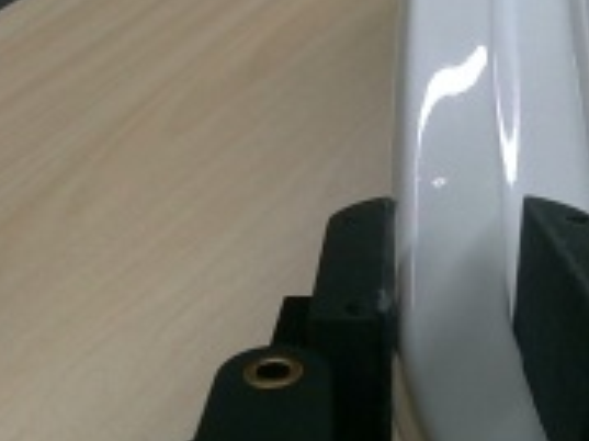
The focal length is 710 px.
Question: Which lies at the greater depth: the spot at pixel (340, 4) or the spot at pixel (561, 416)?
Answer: the spot at pixel (340, 4)

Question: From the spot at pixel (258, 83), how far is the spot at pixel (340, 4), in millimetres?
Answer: roughly 60 mm

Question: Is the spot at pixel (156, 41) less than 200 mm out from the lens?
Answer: nope

